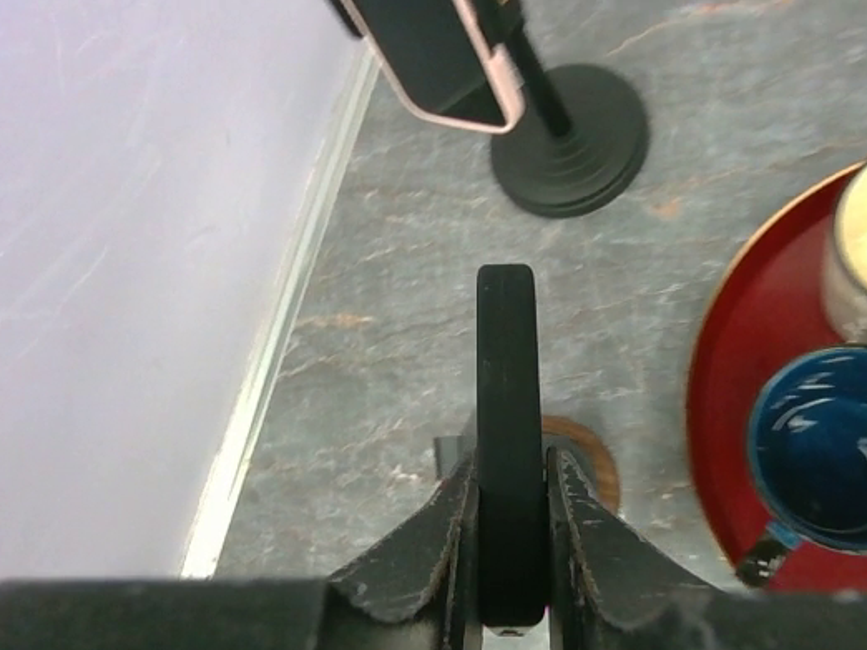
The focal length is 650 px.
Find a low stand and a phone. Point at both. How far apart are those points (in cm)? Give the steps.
Low stand: pixel (573, 153), depth ≈ 42.9 cm
Phone: pixel (440, 65), depth ≈ 31.3 cm
Difference in the image plane ≈ 7.3 cm
Depth difference = 42.9 − 31.3 = 11.6 cm
Distance = √(difference in the image plane² + depth difference²) = √(7.3² + 11.6²) = 13.7 cm
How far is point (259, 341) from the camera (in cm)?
52.1
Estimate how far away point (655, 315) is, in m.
0.405
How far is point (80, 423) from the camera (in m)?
0.437
